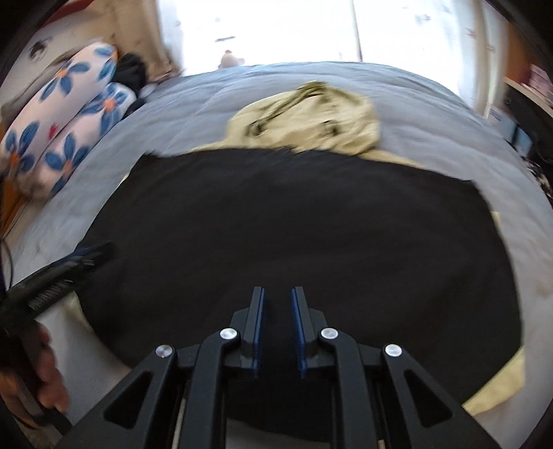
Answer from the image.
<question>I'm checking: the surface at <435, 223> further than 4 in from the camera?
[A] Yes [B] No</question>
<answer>[A]</answer>
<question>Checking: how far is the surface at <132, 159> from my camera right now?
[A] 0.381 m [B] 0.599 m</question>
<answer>[A]</answer>
